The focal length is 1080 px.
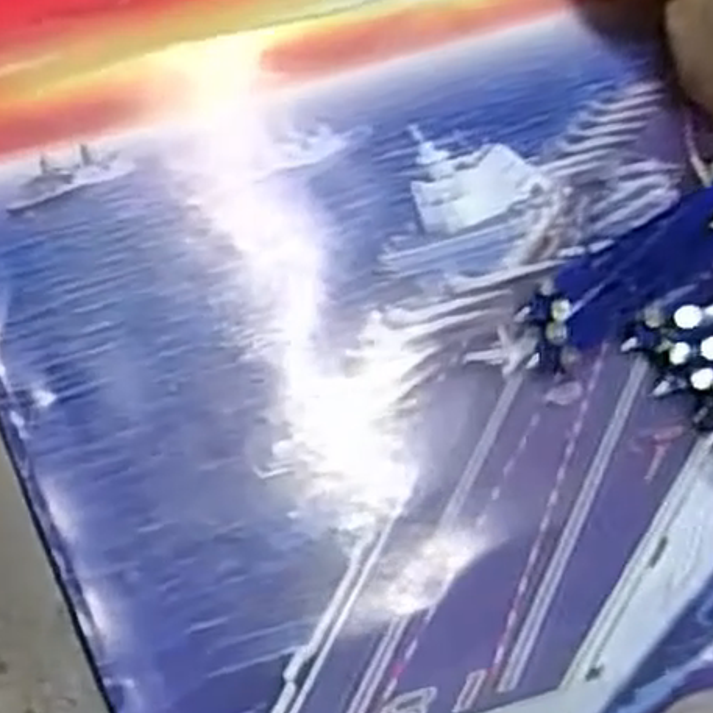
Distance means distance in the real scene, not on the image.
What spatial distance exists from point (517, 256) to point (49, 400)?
0.607 feet

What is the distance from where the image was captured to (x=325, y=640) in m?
0.324

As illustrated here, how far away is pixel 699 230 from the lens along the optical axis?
0.426 metres

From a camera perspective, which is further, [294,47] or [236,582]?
[294,47]

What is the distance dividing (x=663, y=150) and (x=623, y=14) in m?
0.084

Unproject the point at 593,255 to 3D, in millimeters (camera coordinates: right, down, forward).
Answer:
(89, -37, 426)

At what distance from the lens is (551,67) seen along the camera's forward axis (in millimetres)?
500

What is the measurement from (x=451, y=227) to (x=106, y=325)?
0.460ft

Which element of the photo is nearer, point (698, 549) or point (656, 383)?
point (698, 549)

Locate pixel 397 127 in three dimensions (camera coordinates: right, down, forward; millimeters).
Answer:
(16, -92, 468)

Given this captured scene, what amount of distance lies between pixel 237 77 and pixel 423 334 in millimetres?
147

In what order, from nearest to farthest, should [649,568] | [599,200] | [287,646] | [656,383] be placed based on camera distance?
1. [287,646]
2. [649,568]
3. [656,383]
4. [599,200]

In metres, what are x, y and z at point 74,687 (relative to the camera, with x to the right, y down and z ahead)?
(-0.085, 0.099, 0.308)

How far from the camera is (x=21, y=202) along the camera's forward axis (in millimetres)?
420

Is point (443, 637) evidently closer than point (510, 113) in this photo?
Yes

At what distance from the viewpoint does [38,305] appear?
0.390 metres

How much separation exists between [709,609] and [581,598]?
0.041 metres

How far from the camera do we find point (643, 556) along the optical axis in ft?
1.176

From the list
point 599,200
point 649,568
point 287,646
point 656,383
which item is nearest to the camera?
point 287,646

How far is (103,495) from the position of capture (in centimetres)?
34.5

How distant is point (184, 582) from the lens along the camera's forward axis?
33.2 centimetres

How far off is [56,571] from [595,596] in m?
0.173

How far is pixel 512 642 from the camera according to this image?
0.333 metres
